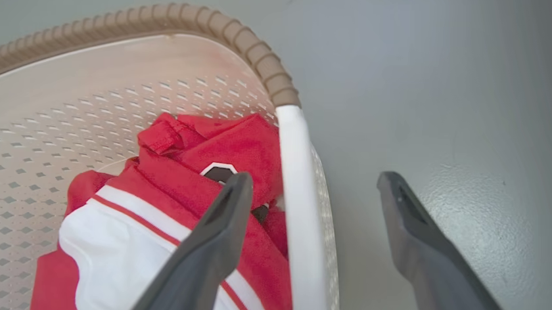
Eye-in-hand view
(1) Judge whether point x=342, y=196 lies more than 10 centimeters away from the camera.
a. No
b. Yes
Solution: b
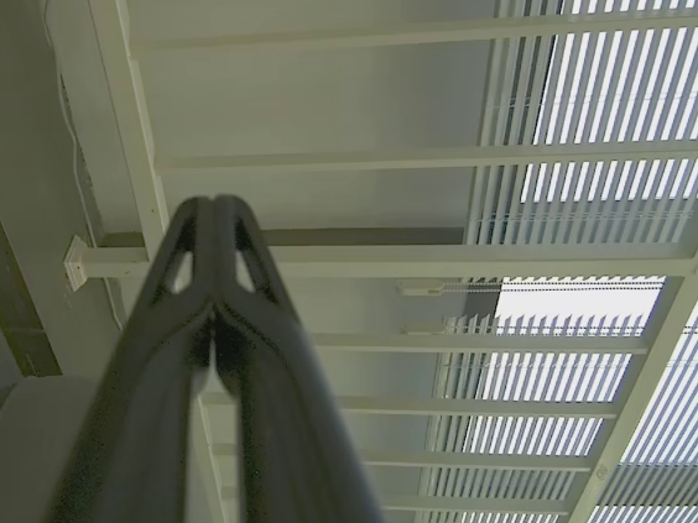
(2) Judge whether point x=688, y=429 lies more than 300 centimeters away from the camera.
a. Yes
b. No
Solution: b
